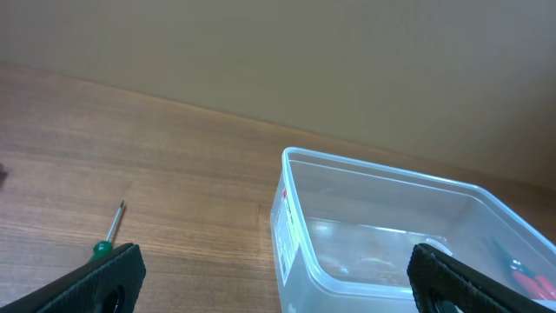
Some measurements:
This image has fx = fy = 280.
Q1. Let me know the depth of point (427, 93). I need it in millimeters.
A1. 633 millimeters

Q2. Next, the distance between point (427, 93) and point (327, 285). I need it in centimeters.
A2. 58.3 centimeters

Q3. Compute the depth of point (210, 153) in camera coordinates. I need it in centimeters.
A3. 45.2 centimeters

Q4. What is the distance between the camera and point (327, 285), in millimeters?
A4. 192 millimeters

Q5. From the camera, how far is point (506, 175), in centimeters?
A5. 78.9 centimeters

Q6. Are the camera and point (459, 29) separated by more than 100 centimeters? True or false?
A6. false

